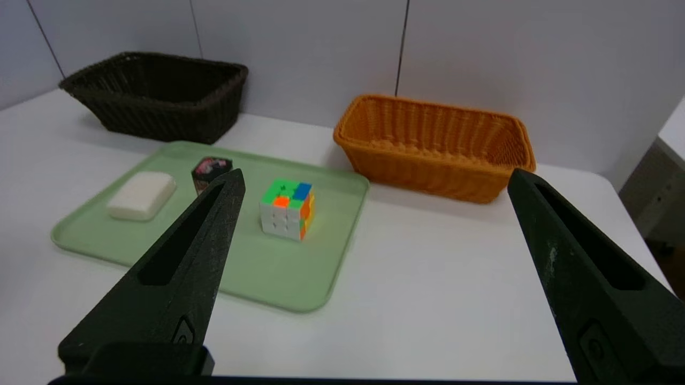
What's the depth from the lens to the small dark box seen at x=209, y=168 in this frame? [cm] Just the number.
45.0
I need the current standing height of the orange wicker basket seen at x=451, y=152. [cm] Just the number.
8.6
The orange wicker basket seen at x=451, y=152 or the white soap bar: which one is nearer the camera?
white soap bar
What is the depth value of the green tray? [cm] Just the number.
42.1
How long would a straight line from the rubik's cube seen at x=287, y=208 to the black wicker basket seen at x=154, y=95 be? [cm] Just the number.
54.1
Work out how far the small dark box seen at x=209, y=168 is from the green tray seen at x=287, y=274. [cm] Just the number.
17.1
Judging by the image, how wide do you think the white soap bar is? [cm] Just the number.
8.6
